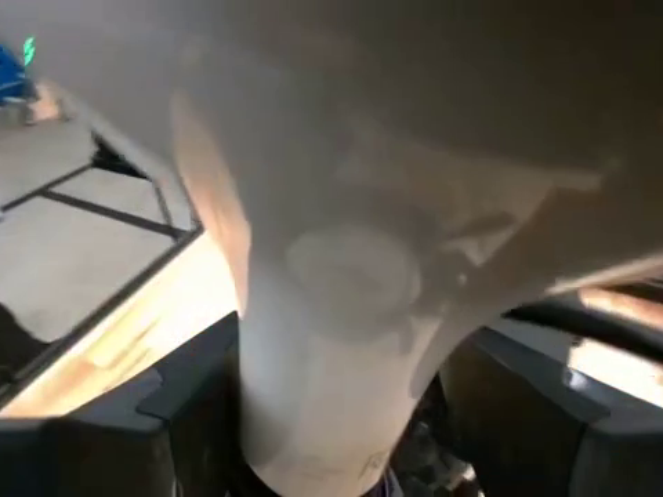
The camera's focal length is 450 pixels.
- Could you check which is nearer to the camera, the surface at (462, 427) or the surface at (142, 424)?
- The surface at (142, 424).
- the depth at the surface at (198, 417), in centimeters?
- About 6.6 cm.
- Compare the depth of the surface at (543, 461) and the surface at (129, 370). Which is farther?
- The surface at (129, 370).
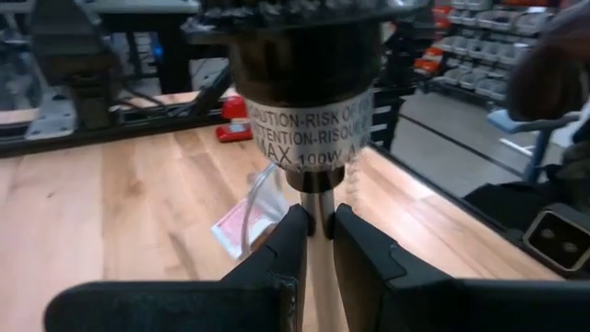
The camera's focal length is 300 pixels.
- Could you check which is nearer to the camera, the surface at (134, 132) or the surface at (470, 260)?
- The surface at (470, 260).
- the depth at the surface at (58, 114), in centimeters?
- About 37.8 cm.
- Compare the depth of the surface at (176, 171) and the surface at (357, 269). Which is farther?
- The surface at (176, 171).
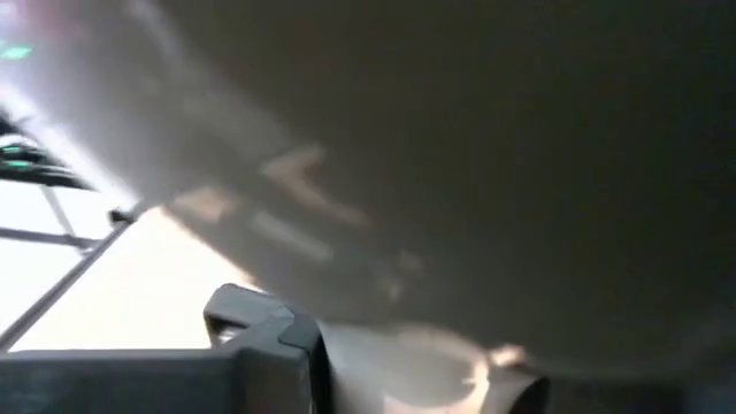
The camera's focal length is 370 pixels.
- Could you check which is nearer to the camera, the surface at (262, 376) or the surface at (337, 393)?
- The surface at (262, 376).
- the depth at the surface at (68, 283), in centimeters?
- About 37.8 cm.
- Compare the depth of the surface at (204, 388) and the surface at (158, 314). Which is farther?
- The surface at (158, 314).
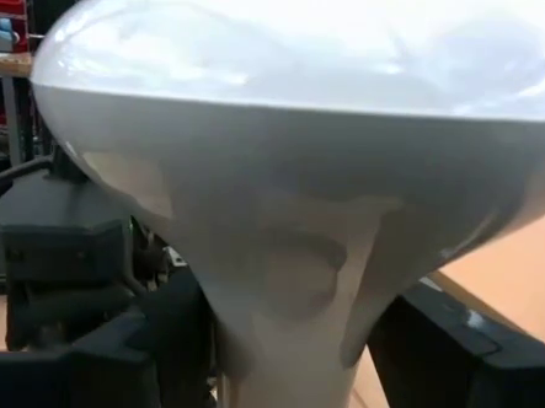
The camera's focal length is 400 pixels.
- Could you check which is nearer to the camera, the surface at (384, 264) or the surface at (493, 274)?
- The surface at (384, 264).
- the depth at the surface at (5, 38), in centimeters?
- About 221.2 cm.
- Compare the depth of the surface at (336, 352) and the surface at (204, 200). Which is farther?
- The surface at (336, 352).
